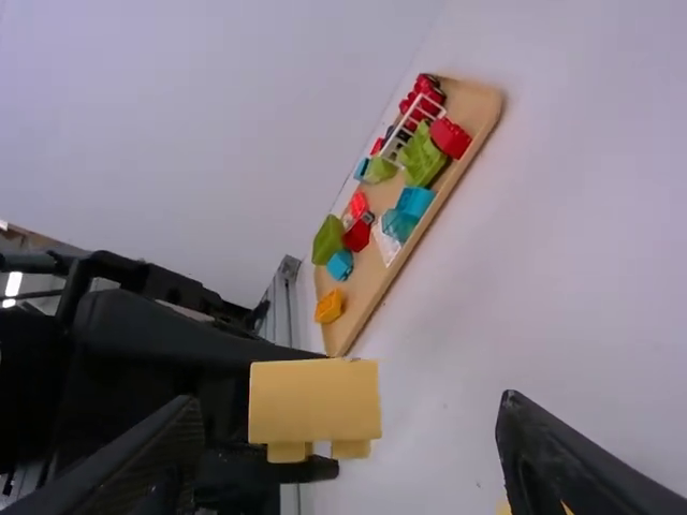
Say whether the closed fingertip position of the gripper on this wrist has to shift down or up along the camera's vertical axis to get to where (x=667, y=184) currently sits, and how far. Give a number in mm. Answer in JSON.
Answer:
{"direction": "up", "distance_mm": 80}

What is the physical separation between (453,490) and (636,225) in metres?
0.214

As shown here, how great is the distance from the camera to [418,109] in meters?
0.537

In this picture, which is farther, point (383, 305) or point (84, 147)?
point (84, 147)

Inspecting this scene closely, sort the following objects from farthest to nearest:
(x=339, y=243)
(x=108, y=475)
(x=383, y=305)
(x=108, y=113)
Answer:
(x=108, y=113) > (x=339, y=243) > (x=383, y=305) > (x=108, y=475)

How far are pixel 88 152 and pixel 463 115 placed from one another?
644 millimetres

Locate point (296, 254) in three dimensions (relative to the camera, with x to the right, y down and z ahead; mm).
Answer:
(-102, -16, 894)

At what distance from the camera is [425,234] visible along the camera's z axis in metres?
0.473

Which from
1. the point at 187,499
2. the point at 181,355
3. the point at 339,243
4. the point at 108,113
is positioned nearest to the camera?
the point at 187,499

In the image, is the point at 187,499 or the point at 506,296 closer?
the point at 187,499

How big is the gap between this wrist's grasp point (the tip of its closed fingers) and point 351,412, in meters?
0.005

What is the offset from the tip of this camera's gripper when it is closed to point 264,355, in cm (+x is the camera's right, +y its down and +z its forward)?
(-2.3, -0.8, 2.4)

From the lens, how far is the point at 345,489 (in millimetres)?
422

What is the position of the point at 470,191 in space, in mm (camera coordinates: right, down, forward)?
(126, -71, 423)

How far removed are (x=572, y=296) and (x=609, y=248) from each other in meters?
0.037

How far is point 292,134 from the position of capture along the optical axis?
2.535 feet

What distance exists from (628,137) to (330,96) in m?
0.561

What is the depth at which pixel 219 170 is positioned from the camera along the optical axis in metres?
0.786

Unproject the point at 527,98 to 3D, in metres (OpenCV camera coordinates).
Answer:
(0.173, -0.155, 0.395)

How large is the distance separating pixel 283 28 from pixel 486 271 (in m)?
0.565

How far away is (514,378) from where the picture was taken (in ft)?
0.945

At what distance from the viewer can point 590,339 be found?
0.249 m

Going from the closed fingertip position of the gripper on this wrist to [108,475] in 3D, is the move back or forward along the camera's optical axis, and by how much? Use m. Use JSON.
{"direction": "back", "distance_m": 0.034}

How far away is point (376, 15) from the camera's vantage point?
0.703 m

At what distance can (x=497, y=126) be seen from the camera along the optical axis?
1.389 feet

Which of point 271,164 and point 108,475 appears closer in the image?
point 108,475

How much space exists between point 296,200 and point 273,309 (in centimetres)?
22.0
